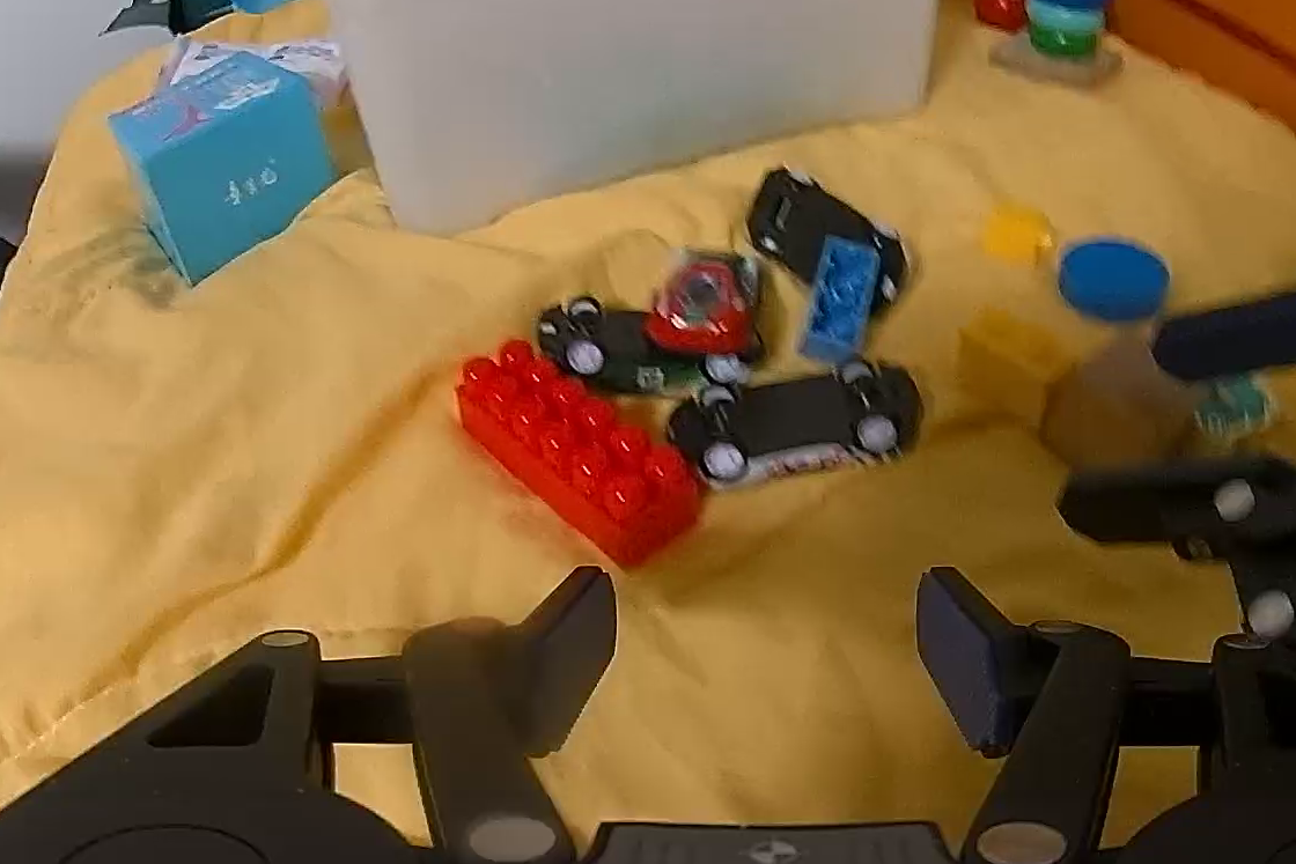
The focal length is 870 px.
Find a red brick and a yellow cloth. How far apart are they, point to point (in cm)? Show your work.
Red brick: at (580, 453), depth ≈ 20.0 cm
Yellow cloth: at (129, 494), depth ≈ 20.5 cm
Difference across the image ≈ 14.6 cm
Depth difference = 20.5 - 20.0 = 0.5 cm
Straight-line distance = √(difference across the image² + depth difference²) = √(14.6² + 0.5²) = 14.6 cm
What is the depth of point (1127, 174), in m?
0.324
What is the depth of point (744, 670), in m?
0.181
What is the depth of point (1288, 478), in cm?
12.5
